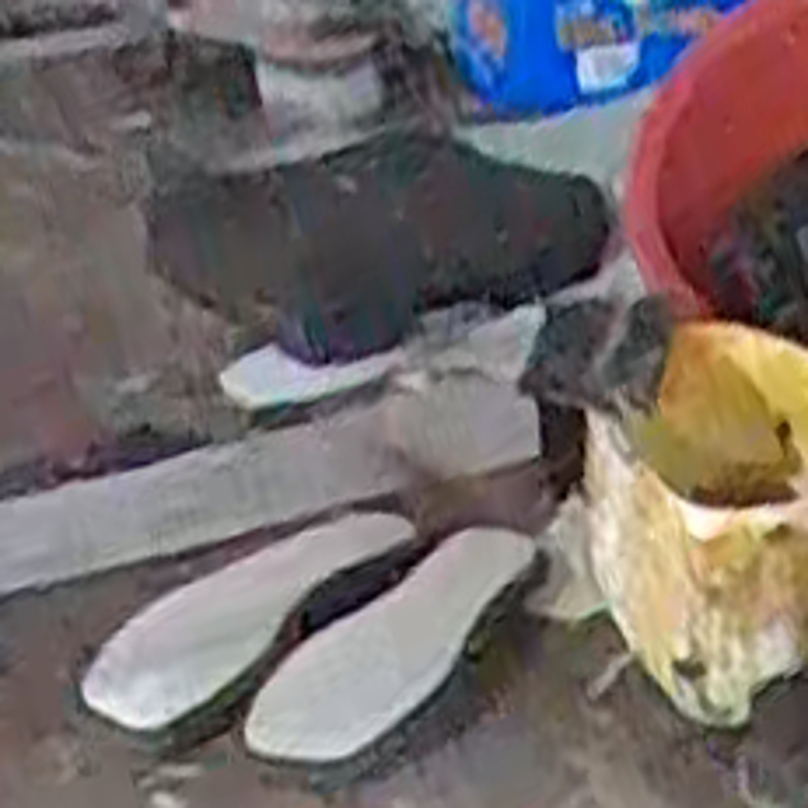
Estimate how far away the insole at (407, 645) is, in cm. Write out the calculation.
Endpoints: (257, 756), (530, 538)
Physical size ≈ 16.9 cm
Size in the image = √((530 − 257)² + (756 − 538)²) = 349 px
Focal length ≈ 2120 px
Depth = focal length × physical size ÷ size in the image = 2120 × 16.9 ÷ 349 = 102.7 cm
